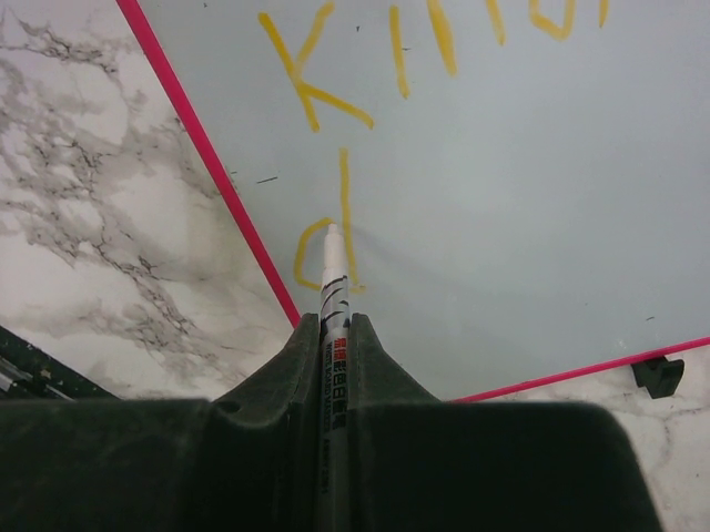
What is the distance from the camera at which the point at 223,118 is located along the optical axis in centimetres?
16.3

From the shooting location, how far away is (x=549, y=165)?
7.15 inches

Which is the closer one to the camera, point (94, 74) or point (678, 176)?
point (678, 176)

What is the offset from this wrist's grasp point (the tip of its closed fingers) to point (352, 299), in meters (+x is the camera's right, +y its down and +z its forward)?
(0.003, -0.004, 0.069)

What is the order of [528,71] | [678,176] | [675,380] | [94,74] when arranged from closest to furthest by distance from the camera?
[528,71], [678,176], [675,380], [94,74]

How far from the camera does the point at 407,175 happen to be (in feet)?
0.593

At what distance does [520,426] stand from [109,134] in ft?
1.279

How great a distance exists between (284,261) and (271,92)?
0.075 meters

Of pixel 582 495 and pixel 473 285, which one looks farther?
pixel 473 285

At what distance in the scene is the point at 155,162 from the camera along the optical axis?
0.334 m

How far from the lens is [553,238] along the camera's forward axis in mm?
204

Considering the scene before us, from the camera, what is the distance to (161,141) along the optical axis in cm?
33.5

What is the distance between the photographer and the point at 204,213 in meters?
0.327

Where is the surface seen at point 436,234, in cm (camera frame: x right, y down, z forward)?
(3.6, -1.5, 19.8)

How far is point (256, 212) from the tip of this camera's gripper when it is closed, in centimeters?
6.9

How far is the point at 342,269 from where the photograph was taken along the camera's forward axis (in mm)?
159

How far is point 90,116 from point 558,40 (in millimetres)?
345

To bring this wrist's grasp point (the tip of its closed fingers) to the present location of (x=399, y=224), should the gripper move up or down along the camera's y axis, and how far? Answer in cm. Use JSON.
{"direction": "up", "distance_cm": 3.9}

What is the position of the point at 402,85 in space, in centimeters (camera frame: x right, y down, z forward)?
(1.6, -6.7, 16.0)

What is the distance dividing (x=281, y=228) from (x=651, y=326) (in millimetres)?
213

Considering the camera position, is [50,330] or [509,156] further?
[50,330]

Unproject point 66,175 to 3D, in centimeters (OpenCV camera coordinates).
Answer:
(-23.4, -7.4, 34.5)

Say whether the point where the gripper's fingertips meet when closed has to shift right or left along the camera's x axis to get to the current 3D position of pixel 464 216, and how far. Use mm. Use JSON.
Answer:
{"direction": "right", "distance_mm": 53}

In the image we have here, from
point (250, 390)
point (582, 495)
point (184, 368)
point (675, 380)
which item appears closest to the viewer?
point (582, 495)

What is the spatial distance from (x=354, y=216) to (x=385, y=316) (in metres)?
0.061

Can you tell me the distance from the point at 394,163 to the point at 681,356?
0.237 meters

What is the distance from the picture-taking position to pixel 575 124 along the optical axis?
17.2 cm
